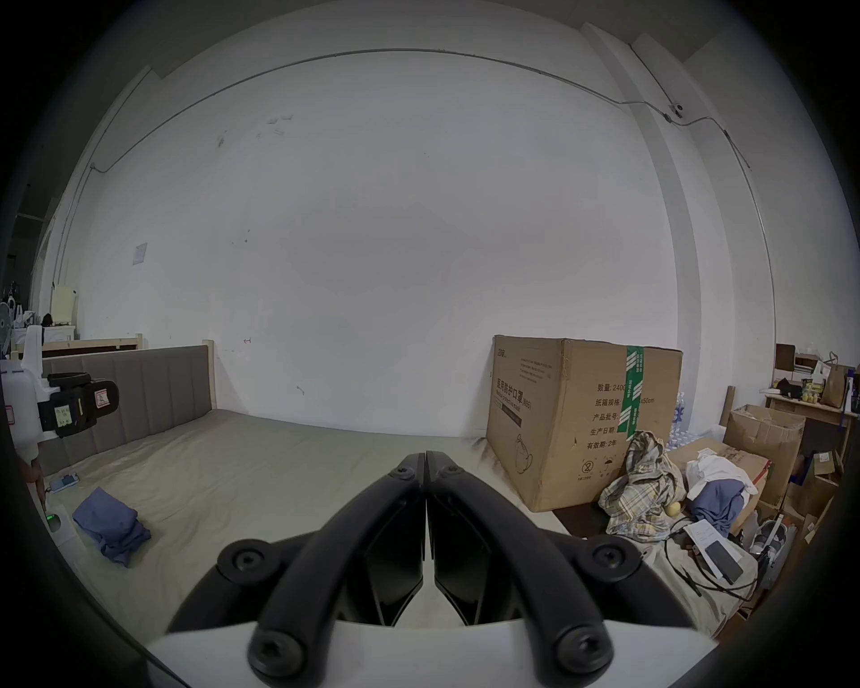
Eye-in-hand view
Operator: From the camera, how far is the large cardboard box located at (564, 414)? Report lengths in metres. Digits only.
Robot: 0.579
